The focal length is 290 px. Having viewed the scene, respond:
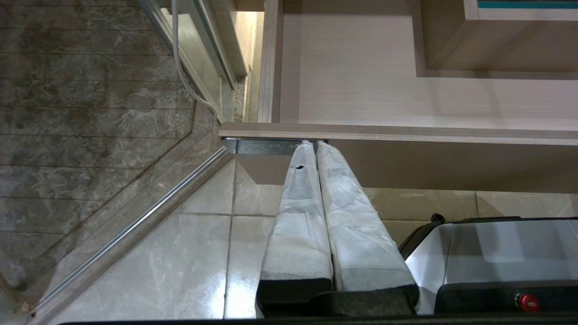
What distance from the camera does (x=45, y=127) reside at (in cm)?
48.2

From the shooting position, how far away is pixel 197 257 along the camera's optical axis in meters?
0.434

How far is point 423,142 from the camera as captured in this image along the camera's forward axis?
6.72 inches

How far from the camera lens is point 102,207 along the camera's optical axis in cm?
44.5

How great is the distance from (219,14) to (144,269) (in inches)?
14.35

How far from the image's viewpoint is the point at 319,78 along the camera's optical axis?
0.319 m

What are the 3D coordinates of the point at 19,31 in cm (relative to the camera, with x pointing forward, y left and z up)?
(53.5, 48.2, 24.1)

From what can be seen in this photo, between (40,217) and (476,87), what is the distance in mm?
618

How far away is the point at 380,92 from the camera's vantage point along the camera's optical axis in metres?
0.313

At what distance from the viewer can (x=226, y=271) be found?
42.7 centimetres

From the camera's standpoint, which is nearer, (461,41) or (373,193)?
(461,41)

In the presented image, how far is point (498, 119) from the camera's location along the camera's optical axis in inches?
11.92

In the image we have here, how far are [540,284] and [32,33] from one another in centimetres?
82.0

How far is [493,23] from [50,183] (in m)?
0.602

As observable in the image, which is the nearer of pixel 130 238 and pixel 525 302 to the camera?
pixel 525 302

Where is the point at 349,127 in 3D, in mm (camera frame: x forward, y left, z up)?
(171, -36, 22)

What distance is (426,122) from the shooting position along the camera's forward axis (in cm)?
30.4

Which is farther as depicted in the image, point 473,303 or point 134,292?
point 134,292

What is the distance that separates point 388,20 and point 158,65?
0.384 m

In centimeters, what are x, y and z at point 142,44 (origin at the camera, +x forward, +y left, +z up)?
(52.4, 25.7, 21.6)

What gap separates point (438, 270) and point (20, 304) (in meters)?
0.538
